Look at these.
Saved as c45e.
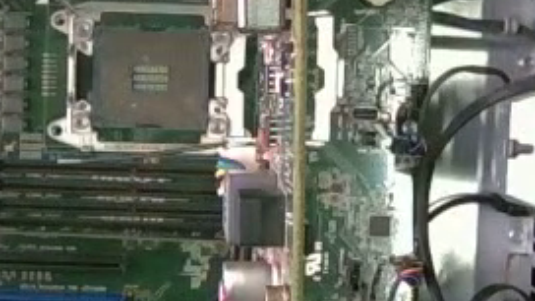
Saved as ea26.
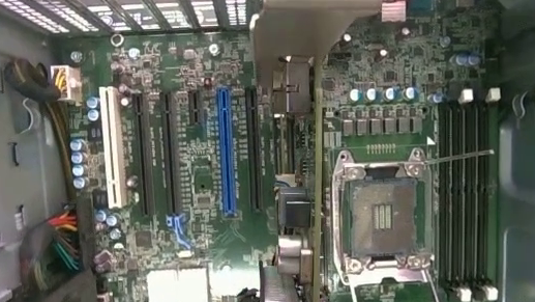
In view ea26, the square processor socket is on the right.
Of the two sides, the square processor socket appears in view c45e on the left.
